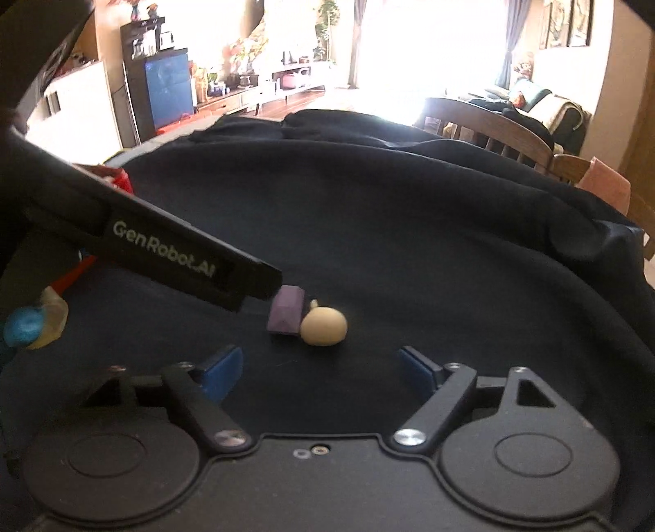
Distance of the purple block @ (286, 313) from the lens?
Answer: 20.7 cm.
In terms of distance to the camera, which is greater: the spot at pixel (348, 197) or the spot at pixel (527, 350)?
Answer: The spot at pixel (348, 197).
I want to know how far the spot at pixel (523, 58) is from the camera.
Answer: 261.8 cm.
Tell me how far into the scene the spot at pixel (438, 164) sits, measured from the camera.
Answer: 30.3 cm.
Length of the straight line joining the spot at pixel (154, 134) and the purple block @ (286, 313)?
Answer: 229.0 cm.
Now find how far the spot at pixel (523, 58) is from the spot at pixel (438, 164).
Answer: 453.2 cm.
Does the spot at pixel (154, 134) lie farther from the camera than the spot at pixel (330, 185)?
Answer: Yes.
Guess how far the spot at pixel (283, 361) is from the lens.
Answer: 20.5 cm.
